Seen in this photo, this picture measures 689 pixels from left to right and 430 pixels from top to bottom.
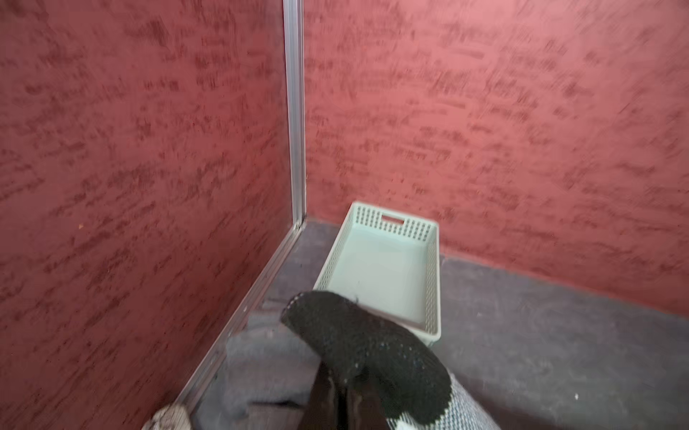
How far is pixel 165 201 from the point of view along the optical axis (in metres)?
0.330

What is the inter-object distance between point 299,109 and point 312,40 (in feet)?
0.465

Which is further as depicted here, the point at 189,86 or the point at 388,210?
the point at 388,210

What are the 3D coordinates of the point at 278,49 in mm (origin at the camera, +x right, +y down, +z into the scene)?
(-131, -317, 498)

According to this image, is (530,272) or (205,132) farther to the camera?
(530,272)

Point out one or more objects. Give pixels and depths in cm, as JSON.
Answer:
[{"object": "pale mint basket", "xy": [384, 267], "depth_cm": 65.2}]

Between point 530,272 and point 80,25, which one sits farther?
point 530,272

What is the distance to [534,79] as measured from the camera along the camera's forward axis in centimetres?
45.9

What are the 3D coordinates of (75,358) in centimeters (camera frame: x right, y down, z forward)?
(-29.0, 14.9, 26.2)

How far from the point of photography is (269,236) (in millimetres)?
671

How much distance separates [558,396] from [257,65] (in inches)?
31.86

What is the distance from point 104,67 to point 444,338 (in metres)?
0.659

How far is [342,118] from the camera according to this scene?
0.609m

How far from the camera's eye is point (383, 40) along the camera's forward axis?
49.4cm

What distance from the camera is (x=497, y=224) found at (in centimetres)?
64.9

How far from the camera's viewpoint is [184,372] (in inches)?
17.70

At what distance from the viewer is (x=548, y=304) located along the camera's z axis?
60.4cm

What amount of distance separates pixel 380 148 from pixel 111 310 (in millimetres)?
570
